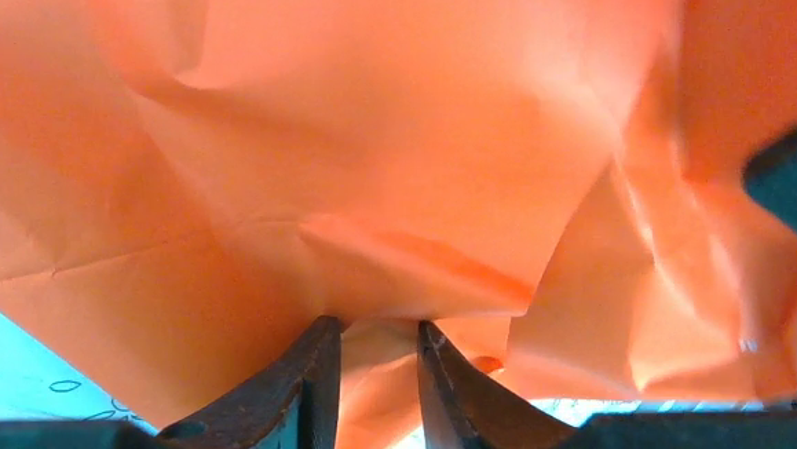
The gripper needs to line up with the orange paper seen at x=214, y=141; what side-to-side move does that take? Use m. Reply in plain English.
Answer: For the orange paper seen at x=214, y=141: 0.033 m to the left.
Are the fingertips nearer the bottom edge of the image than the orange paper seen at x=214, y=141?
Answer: Yes.
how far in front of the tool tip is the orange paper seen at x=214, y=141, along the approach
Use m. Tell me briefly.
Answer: 0.006 m or so.
